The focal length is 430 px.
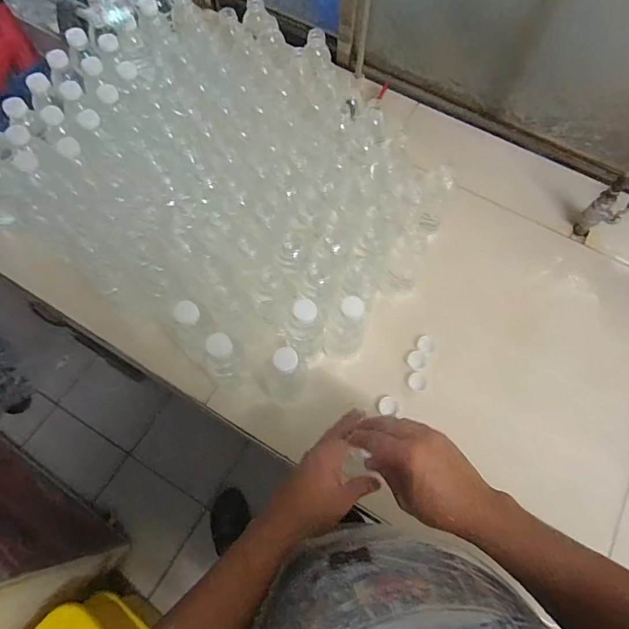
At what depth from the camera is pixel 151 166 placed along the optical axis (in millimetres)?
674

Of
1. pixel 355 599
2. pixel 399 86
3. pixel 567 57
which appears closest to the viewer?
pixel 355 599

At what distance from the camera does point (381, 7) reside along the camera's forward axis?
0.913 metres

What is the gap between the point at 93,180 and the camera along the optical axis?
0.663 metres

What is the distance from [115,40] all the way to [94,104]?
127mm

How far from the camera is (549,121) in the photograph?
88.9cm

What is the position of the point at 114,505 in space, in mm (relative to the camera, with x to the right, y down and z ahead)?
(-612, 583, 1327)

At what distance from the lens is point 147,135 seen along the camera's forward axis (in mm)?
707

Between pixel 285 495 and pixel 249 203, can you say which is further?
pixel 249 203

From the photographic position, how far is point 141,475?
137.9cm

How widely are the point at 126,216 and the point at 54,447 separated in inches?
43.59

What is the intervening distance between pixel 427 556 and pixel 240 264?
1.386 ft

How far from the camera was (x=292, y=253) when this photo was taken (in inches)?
24.44

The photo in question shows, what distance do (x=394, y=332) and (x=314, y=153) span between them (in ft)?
1.059

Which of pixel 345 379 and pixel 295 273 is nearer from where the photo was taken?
pixel 295 273

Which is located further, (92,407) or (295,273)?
(92,407)

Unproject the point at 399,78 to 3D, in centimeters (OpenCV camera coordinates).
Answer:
(19.4, -53.7, 98.6)

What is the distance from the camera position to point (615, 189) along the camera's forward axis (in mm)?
752

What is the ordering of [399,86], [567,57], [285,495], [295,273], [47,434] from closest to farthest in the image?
[285,495] < [295,273] < [567,57] < [399,86] < [47,434]

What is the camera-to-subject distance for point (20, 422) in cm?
139.0

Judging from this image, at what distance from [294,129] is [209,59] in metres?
0.217

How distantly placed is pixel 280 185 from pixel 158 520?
115.4 cm

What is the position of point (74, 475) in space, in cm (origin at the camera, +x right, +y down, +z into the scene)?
(-74.5, 50.1, 134.9)
